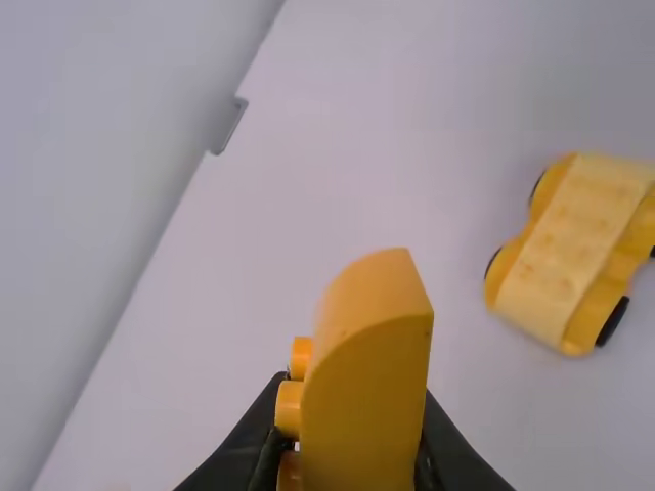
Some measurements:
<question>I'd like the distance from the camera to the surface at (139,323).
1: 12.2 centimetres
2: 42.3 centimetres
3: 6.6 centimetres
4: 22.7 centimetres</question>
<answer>2</answer>
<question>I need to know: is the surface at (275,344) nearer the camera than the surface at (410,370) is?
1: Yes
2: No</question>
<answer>2</answer>
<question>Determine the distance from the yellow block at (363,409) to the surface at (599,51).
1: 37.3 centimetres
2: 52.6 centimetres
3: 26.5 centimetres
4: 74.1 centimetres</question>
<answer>3</answer>
